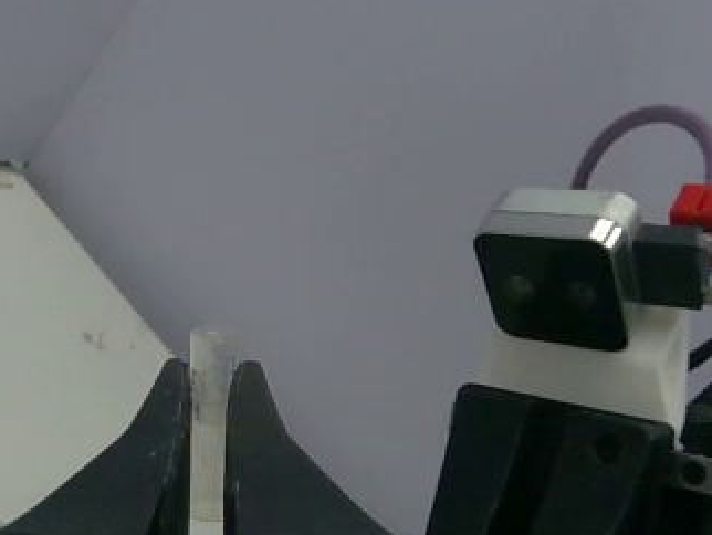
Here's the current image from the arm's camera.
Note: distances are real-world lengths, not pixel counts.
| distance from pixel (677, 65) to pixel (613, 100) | 5.5 cm. |
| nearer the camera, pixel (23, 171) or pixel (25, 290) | Pixel (25, 290). |
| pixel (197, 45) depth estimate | 91.0 cm. |
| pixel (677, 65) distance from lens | 73.6 cm. |
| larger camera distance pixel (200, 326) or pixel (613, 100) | Pixel (200, 326). |
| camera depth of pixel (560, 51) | 77.2 cm. |
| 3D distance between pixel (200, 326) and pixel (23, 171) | 30.7 cm. |
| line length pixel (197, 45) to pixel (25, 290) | 32.8 cm. |
